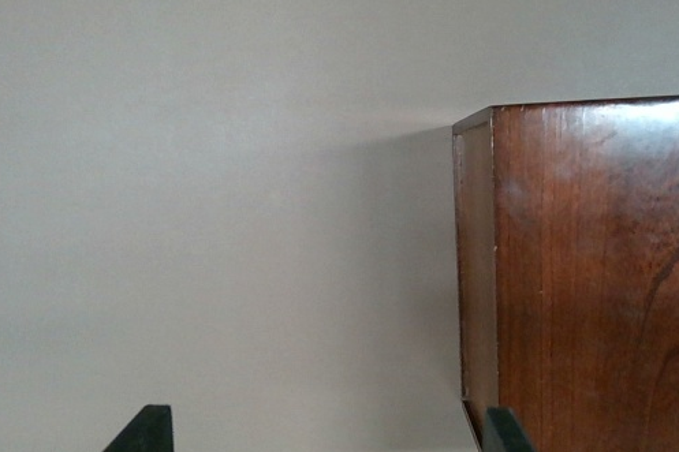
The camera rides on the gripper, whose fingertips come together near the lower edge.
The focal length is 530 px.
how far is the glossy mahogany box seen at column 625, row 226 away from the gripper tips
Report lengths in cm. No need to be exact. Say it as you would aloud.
Thirty-five centimetres.
